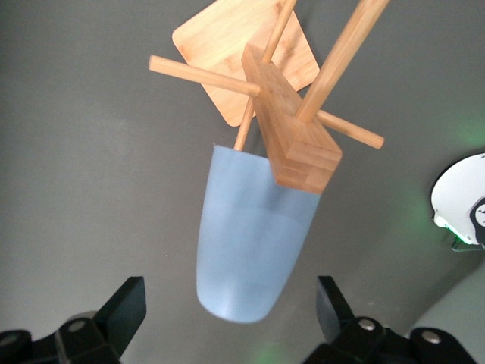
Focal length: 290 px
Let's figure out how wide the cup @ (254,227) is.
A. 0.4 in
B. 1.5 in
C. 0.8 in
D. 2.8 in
D

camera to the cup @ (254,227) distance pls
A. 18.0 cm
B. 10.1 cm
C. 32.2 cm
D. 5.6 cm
A

